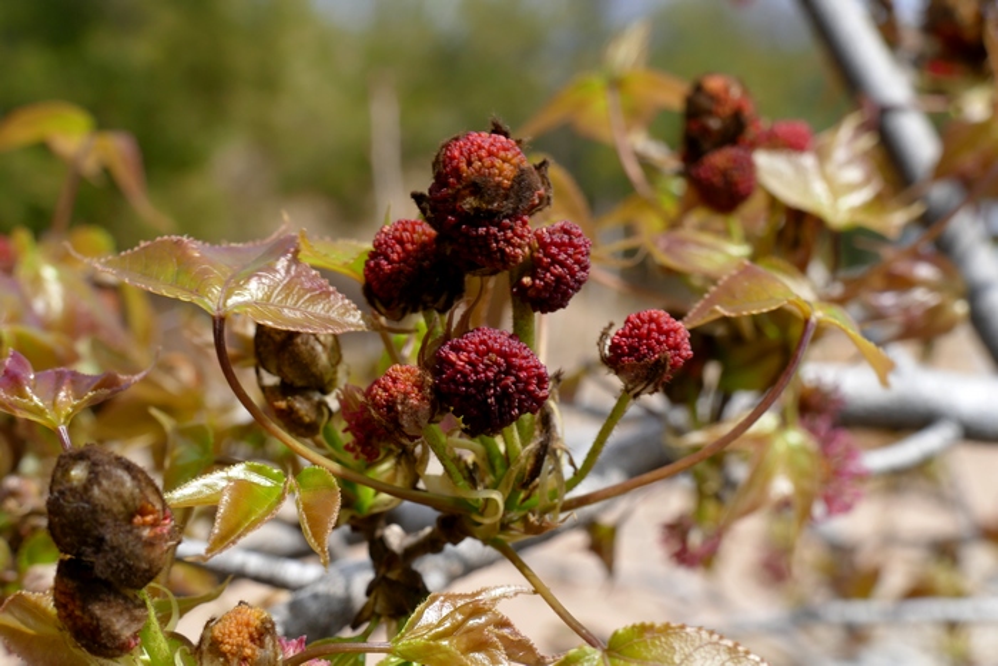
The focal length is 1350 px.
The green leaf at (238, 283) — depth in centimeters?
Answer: 10.3
